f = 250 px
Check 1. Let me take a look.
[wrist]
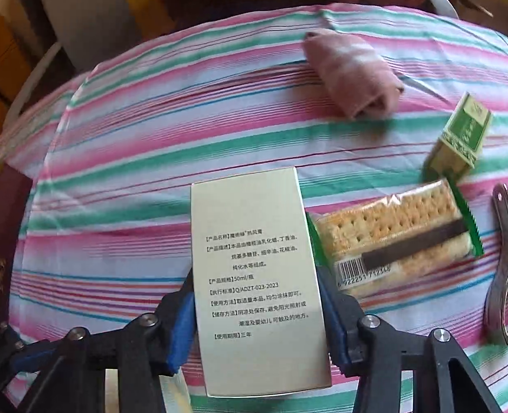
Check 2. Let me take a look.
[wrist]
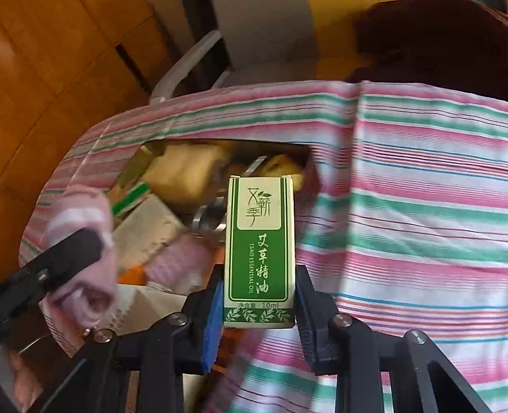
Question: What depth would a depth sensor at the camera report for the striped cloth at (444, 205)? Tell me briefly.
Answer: About 0.202 metres.

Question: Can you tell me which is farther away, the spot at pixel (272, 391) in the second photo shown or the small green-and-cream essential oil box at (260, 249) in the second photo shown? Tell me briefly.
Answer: the spot at pixel (272, 391) in the second photo shown

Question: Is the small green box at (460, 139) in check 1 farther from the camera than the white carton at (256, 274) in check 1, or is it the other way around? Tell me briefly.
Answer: Looks like the small green box.

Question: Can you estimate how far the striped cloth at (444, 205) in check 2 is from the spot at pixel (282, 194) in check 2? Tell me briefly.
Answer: Close to 0.200 metres.

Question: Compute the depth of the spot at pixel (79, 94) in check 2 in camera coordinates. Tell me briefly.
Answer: Roughly 0.784 metres.

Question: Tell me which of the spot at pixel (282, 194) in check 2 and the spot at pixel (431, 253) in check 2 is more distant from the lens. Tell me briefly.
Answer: The spot at pixel (431, 253) in check 2 is the farther one.

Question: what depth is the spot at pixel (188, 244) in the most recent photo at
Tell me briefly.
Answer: Around 0.238 metres.

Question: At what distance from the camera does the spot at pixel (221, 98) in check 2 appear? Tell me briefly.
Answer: Depth: 0.438 metres.

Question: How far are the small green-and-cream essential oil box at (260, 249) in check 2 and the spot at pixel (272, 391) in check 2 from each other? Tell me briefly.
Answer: They're about 0.158 metres apart.

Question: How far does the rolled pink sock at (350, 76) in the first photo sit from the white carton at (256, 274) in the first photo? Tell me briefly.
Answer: It comes to 0.150 metres.

